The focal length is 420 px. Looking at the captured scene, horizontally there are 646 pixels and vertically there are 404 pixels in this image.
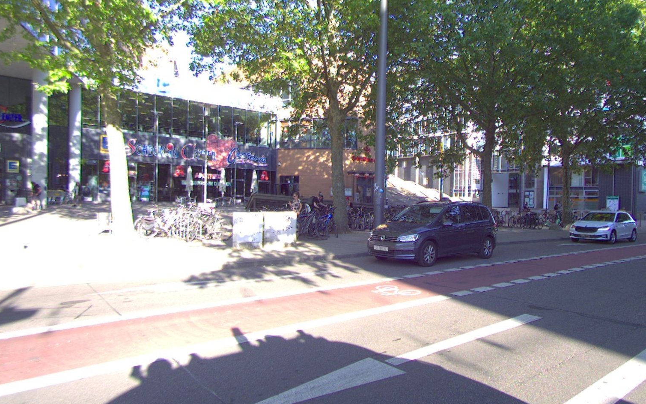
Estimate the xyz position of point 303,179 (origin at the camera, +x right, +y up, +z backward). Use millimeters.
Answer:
(-2082, 2269, -45444)

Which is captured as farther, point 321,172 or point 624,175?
point 624,175

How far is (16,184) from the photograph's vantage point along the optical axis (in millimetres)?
29515

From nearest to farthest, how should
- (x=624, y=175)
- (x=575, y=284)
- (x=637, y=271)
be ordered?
(x=575, y=284)
(x=637, y=271)
(x=624, y=175)

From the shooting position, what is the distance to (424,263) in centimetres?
1075

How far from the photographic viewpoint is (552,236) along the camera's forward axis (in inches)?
771

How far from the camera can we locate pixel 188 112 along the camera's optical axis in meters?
48.6

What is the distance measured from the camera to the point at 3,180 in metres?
29.4

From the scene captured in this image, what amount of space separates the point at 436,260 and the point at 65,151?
3473cm

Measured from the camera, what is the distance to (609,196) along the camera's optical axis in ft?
172

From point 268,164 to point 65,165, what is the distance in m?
18.6

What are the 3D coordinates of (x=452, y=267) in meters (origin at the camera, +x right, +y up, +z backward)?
(3.08, -1.51, -9.99)

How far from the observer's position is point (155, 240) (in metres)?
14.0

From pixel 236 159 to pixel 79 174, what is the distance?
1415cm

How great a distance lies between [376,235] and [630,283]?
5570 millimetres

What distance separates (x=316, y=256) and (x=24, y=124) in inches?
1128

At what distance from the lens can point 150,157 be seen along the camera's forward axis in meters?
39.2

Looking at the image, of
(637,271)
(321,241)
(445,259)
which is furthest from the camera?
(321,241)

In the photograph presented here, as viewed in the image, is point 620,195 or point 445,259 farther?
point 620,195

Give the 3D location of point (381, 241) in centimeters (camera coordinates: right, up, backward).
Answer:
(151, -99, -1094)

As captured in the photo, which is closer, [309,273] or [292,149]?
[309,273]

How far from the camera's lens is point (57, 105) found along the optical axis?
3892cm

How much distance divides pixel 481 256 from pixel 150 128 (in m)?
36.3
